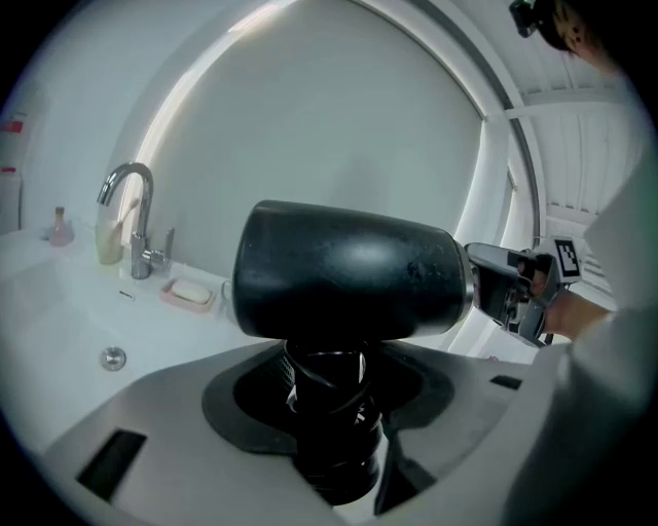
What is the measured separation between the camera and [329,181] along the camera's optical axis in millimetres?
539

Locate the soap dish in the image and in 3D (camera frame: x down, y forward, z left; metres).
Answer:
(190,296), at (0.087, 0.321, 0.361)

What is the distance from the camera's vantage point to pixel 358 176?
22.34 inches

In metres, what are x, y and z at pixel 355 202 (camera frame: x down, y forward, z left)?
(-0.243, 0.598, -0.105)

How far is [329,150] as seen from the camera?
0.504 meters

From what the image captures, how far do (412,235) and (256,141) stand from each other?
595 millimetres

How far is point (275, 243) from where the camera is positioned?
76 mm

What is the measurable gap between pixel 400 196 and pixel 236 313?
0.776 m

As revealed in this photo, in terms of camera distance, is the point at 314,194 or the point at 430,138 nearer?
the point at 314,194

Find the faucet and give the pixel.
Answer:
[140,257]

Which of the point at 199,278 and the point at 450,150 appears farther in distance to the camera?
the point at 450,150

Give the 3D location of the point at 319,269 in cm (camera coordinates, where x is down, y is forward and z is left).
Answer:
(0.3, 7.5, 0.5)

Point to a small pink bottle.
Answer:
(60,226)

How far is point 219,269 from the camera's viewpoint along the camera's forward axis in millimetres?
497

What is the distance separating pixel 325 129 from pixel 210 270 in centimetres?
67.3

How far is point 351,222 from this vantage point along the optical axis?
0.084 m

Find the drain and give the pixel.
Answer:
(114, 357)

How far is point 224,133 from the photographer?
1.213 ft

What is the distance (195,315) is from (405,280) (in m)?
0.444

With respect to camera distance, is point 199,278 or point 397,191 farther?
point 397,191

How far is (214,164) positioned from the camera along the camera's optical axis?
0.394 meters
